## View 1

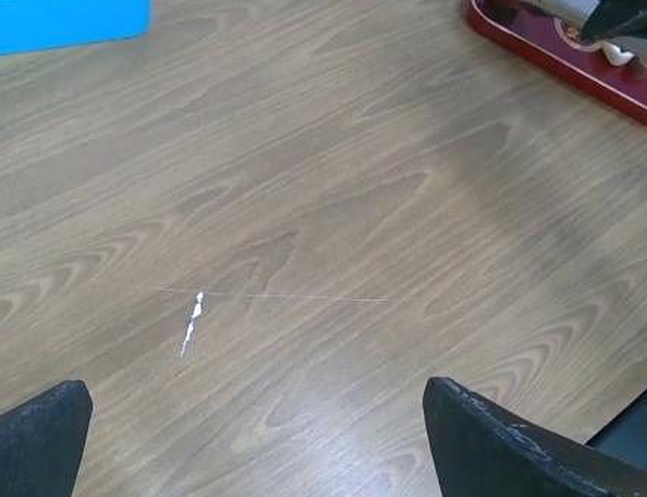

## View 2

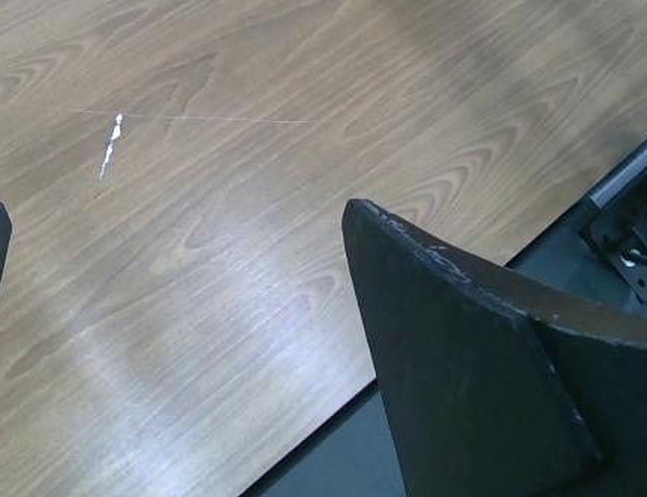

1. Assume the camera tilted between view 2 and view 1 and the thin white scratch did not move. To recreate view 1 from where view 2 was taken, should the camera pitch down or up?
up
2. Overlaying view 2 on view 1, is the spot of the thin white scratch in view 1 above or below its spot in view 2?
below
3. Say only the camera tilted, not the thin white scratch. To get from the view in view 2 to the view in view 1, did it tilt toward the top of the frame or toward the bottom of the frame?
toward the top of the frame
